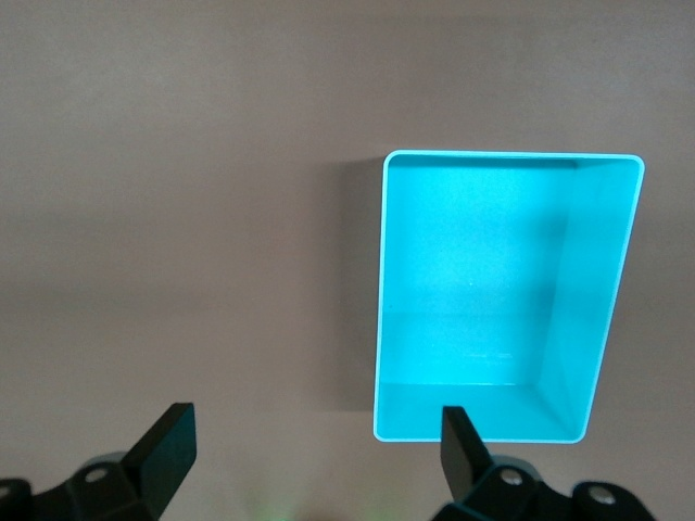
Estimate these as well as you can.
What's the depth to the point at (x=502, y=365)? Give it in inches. 21.6 inches
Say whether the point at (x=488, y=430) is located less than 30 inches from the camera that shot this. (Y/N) Y
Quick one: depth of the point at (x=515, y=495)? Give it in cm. 9.8 centimetres
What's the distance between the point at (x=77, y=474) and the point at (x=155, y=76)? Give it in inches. 17.9 inches
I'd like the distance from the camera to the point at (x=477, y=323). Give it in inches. 21.0 inches
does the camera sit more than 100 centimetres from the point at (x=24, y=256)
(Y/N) N
